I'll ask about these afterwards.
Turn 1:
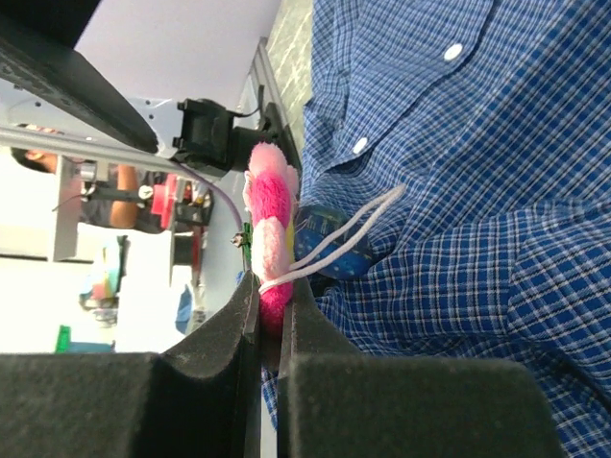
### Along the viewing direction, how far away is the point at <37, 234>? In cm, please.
325.6

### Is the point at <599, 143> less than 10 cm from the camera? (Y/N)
N.

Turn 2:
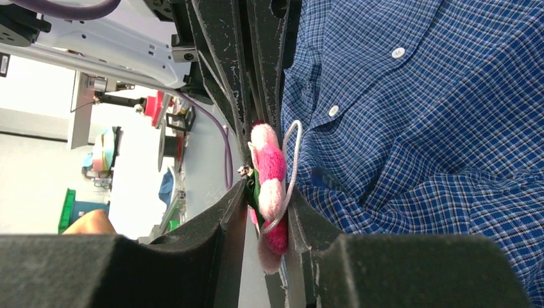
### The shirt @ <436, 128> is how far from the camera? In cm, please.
20.1

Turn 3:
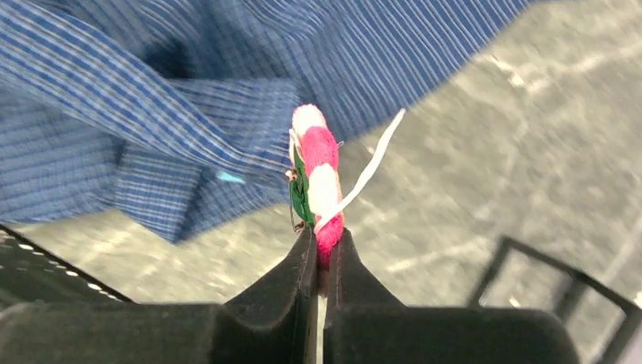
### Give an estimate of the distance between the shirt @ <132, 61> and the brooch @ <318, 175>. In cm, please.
11.0

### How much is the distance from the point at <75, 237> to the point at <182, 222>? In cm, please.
9.8

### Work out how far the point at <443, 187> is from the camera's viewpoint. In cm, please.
30.9

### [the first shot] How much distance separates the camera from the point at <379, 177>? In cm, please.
27.5

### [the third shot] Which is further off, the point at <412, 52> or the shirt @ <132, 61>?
point at <412, 52>

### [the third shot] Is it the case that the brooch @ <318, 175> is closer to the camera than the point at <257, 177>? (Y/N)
Y.

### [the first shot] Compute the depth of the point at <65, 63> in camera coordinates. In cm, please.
13.3

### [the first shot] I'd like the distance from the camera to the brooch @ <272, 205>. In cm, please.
11.2

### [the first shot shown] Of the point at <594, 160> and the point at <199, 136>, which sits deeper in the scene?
point at <199, 136>

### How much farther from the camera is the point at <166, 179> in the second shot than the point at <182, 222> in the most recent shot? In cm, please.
104.3

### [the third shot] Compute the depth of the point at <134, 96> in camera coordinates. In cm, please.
18.0

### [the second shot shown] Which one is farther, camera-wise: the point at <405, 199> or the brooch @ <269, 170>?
point at <405, 199>

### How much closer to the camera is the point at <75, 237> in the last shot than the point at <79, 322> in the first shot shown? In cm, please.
279.5

